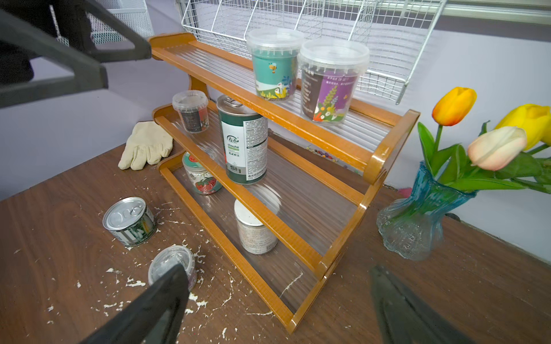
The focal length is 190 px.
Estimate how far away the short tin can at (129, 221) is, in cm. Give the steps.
True size ≈ 9.6 cm
Edges: (116, 203), (144, 241)
Size in the image = √((144 − 116)² + (241 − 203)²) = 47 px
Depth = focal length × true size / size in the image = 190 × 9.6 / 47 = 38.8 cm
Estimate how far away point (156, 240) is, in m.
0.419
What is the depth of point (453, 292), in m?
0.365
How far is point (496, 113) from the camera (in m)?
0.361
